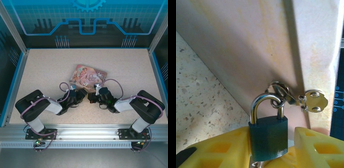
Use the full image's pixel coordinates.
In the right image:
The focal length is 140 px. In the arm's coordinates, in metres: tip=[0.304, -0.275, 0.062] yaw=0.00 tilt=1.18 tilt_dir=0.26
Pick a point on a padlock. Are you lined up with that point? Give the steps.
Padlock: pixel (267, 136)
Going straight down, the gripper lands at: (273, 133)
Gap right in the picture ~ -0.009 m
Gap up in the picture ~ 0.004 m
Picture right, in the arm's axes = (cos(yaw), sin(yaw)) = (cos(0.00), sin(0.00)) = (1.000, 0.000)
Picture up, in the arm's axes = (-sin(yaw), cos(yaw)) = (0.000, 1.000)
Move = gap right * picture right + gap up * picture up = -0.009 * (1.000, 0.000) + 0.004 * (0.000, 1.000) = (-0.009, 0.004) m
Goal = tip + move = (0.304, -0.275) + (-0.009, 0.004) = (0.295, -0.271) m
Distance to move = sqrt((-0.009)**2 + 0.004**2) = 0.010 m
Lined up (within 0.02 m)? 0.010 < 0.02, so yes
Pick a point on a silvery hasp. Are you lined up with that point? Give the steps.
Silvery hasp: pixel (313, 100)
Going straight down, the gripper lands at: (273, 133)
Gap right in the picture ~ -0.003 m
Gap up in the picture ~ 0.028 m
Picture right, in the arm's axes = (cos(yaw), sin(yaw)) = (cos(0.00), sin(0.00)) = (1.000, 0.000)
Picture up, in the arm's axes = (-sin(yaw), cos(yaw)) = (0.000, 1.000)
Move = gap right * picture right + gap up * picture up = -0.003 * (1.000, 0.000) + 0.028 * (0.000, 1.000) = (-0.003, 0.028) m
Goal = tip + move = (0.304, -0.275) + (-0.003, 0.028) = (0.301, -0.247) m
Distance to move = sqrt((-0.003)**2 + 0.028**2) = 0.028 m
Lined up (within 0.02 m)? 0.028 >= 0.02, so no
